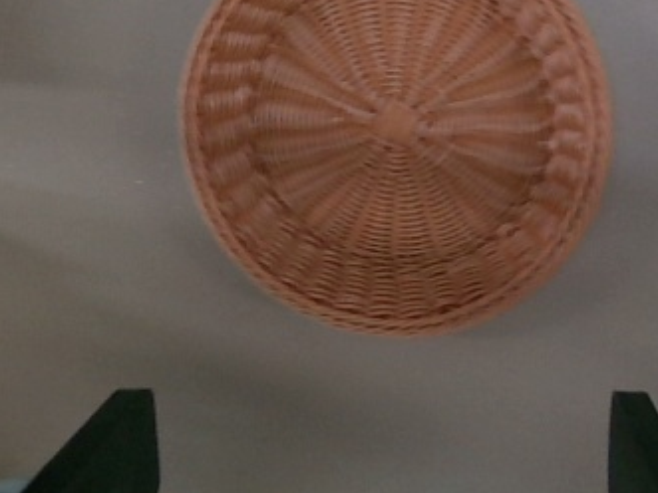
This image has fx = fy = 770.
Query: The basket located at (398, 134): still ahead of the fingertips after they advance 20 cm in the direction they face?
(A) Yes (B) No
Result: A
